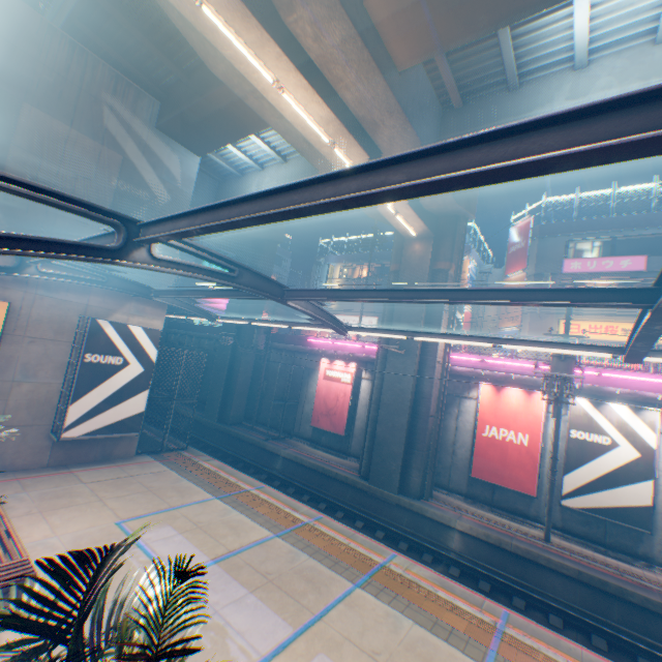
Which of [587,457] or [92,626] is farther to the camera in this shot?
[587,457]

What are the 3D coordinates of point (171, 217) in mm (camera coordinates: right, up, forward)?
(-2423, 1718, 5020)

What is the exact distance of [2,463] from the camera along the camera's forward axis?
10969mm

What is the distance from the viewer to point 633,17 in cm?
861

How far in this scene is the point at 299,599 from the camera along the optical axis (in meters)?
7.42

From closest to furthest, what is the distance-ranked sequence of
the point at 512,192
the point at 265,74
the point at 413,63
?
the point at 265,74
the point at 413,63
the point at 512,192

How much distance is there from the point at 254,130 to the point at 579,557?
65.8 feet

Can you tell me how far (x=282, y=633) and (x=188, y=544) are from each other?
12.0 feet

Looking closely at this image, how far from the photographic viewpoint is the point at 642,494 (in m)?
12.0

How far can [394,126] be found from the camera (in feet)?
34.4

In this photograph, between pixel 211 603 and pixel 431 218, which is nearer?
pixel 211 603

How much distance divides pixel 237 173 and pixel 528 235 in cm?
2270

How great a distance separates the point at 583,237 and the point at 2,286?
32522mm

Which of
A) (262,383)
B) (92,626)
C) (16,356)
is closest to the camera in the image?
(92,626)

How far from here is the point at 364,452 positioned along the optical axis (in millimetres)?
16922

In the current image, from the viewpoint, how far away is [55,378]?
11.9m

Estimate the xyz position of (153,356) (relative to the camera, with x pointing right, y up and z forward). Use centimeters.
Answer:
(-739, -106, 1378)

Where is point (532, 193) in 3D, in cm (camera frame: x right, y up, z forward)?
(2669, 1818, 4391)

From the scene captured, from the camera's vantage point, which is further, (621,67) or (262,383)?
(262,383)

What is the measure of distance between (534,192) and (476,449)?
42.2 m

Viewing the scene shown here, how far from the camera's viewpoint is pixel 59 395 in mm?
12047

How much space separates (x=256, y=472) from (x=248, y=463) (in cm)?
90

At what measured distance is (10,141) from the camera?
10.6 meters
